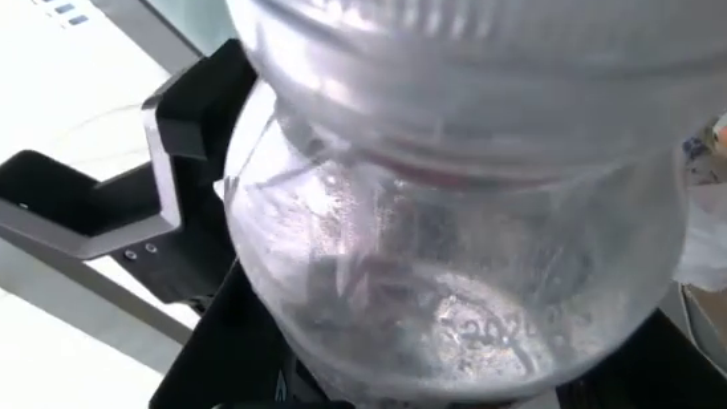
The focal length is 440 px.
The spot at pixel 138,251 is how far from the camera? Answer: 0.290 metres
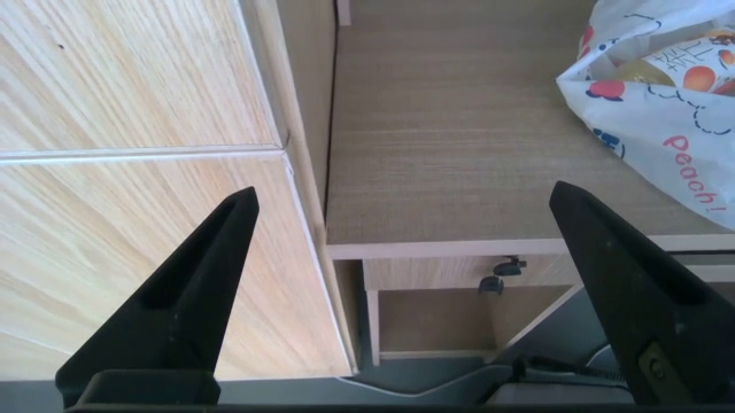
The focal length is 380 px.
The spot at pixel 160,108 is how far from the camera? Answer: 0.203 metres
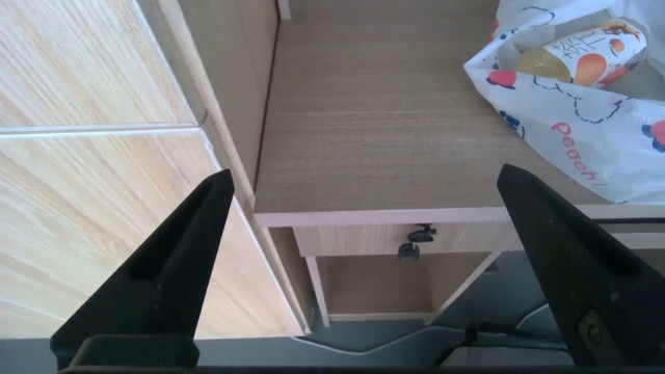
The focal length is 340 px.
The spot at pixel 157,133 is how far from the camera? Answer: 0.242 metres
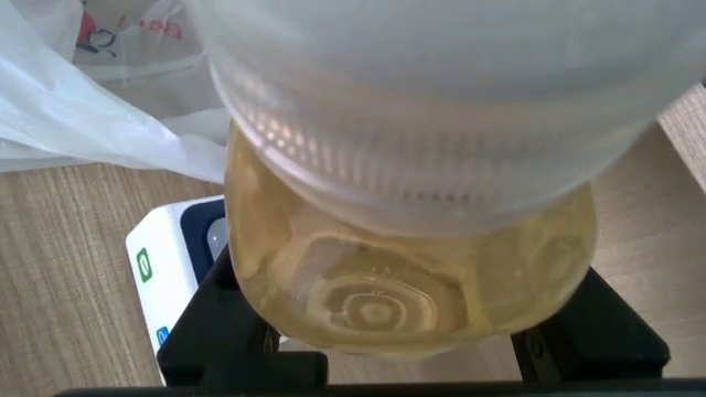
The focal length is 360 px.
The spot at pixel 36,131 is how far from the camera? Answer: 0.186 metres
